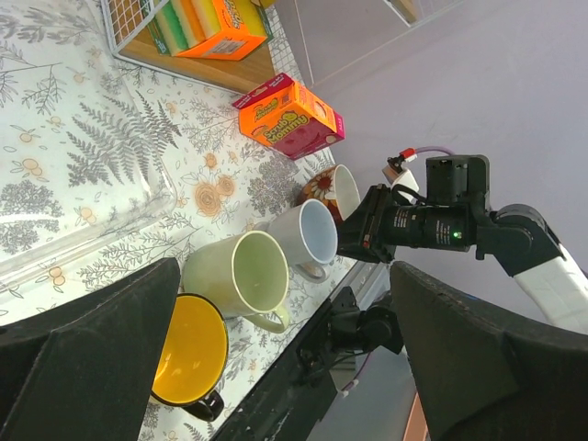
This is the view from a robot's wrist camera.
Would you mind estimating how wide the mug @ (231,273) is?
1) 11.6 cm
2) 17.2 cm
Answer: 1) 11.6 cm
Between the orange box @ (282,115) and the handle @ (207,409), which is at greater depth?
1) the handle
2) the orange box
Answer: 2) the orange box
Report the depth value at the mug @ (231,273).
1) 70.6 cm
2) 34.5 cm
Answer: 2) 34.5 cm
